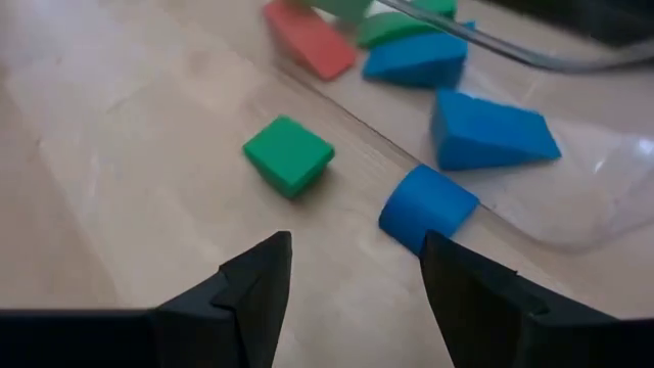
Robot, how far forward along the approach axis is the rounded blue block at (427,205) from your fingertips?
Still 36mm.
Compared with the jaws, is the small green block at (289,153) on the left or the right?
Hmm, left.
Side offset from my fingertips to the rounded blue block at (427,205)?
Should be 32mm right.
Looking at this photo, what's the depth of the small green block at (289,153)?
Roughly 165mm from the viewpoint.
